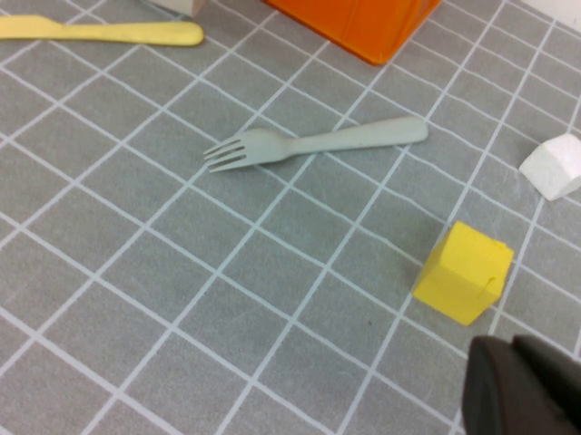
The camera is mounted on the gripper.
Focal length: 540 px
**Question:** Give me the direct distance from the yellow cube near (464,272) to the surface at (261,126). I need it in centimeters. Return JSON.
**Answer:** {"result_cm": 16.0}

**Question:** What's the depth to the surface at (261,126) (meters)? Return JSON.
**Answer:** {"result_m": 0.360}

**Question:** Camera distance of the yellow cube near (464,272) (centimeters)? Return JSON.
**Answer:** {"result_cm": 28.4}

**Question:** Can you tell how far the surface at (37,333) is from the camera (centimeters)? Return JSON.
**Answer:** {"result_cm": 26.1}

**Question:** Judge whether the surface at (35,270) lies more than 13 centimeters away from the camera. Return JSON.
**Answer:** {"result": true}

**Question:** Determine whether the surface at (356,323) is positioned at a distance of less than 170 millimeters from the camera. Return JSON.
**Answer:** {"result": false}

